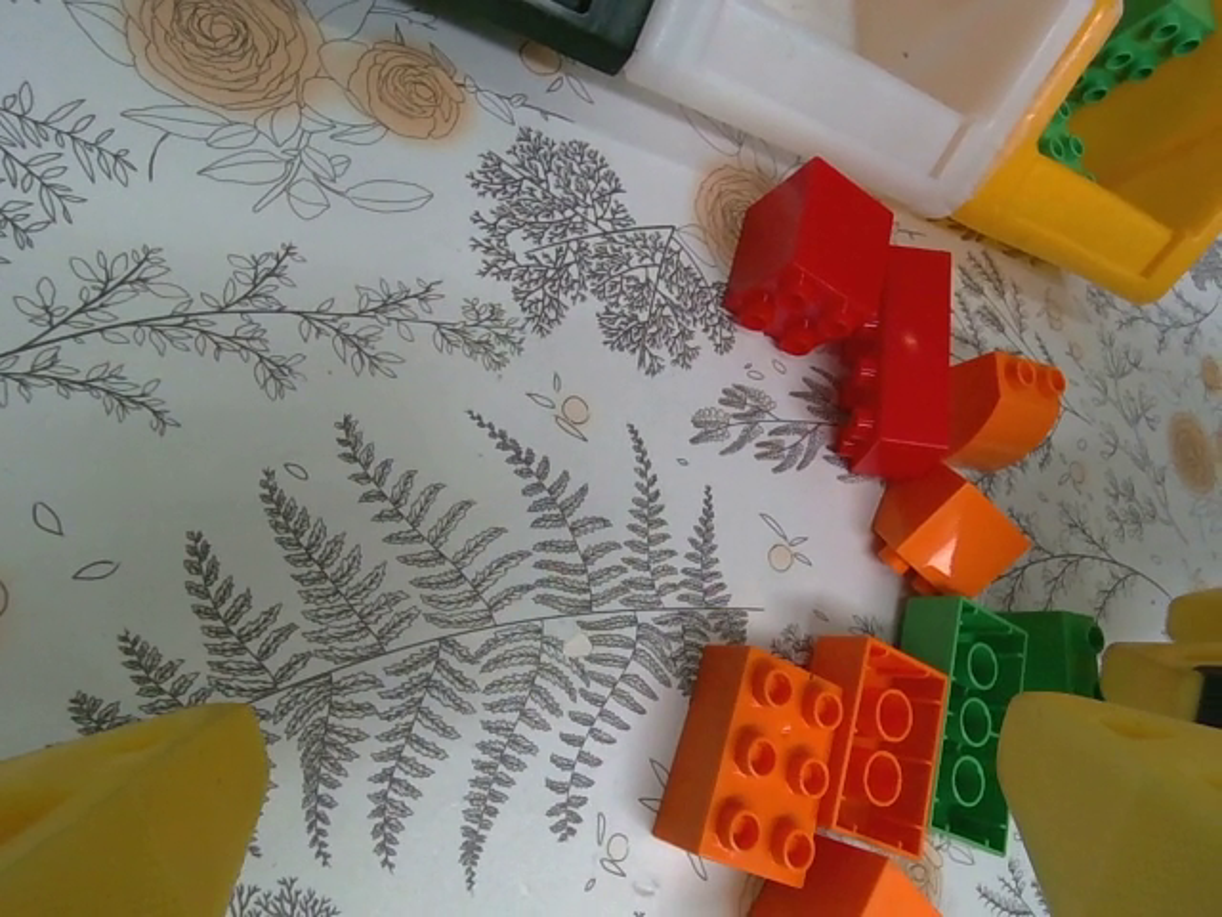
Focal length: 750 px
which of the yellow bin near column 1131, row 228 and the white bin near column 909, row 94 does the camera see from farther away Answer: the yellow bin
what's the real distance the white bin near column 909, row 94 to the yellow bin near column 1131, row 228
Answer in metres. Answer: around 0.119 m
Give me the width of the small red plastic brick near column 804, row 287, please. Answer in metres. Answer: around 0.042 m
